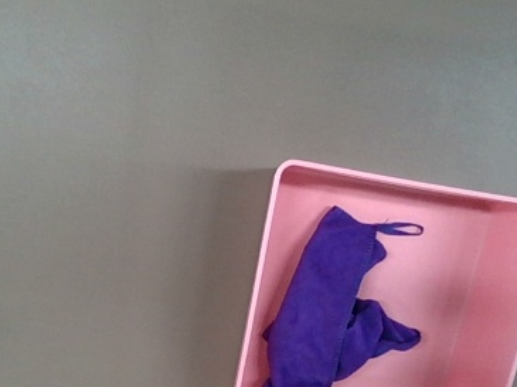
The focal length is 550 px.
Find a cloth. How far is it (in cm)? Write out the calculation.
Pixel: (317, 325)
Opposite edges: (282, 300), (387, 351)
Apparent size = sqrt((387 - 282)^2 + (351 - 300)^2) = 117 px
Actual size ≈ 11.8 cm
Distance = focal length * actual size / apparent size = 550 * 11.8 / 117 = 55.5 cm
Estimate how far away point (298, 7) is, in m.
0.507
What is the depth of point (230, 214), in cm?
55.2
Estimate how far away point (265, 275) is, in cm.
56.3
